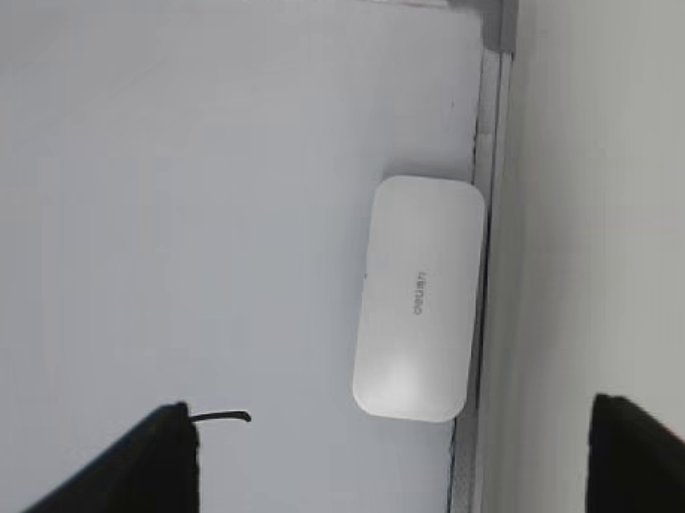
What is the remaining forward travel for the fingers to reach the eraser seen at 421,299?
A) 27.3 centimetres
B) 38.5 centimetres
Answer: A) 27.3 centimetres
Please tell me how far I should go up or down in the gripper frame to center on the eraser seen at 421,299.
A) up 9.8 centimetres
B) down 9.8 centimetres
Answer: B) down 9.8 centimetres
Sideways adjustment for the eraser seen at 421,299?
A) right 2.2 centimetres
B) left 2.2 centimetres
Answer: A) right 2.2 centimetres
